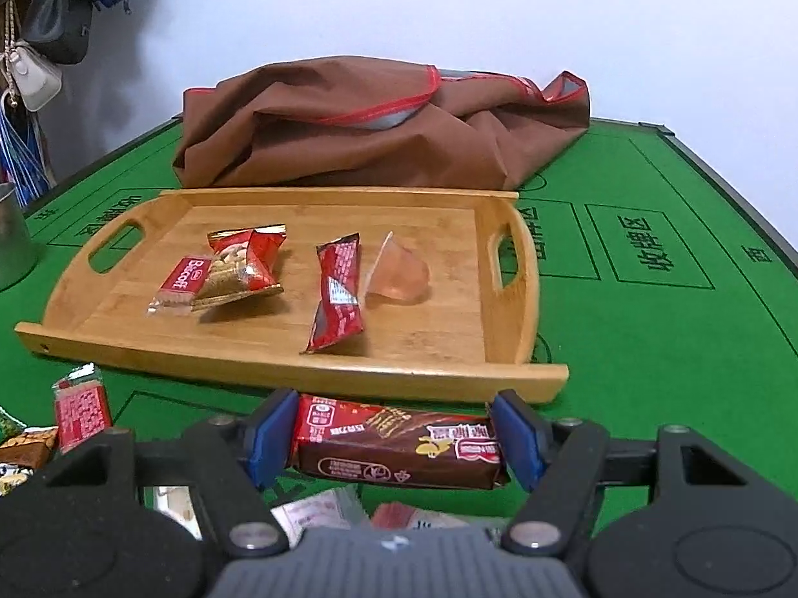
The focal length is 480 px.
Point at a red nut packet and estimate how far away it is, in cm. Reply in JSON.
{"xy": [241, 264], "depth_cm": 31.3}
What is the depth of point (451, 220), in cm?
43.7
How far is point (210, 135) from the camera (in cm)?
48.6
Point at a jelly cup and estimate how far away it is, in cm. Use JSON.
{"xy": [398, 276], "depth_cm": 32.0}
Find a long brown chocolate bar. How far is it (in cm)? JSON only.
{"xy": [395, 444], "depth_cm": 12.4}
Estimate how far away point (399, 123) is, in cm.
44.8
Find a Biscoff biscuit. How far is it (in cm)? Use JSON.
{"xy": [180, 283], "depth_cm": 34.1}
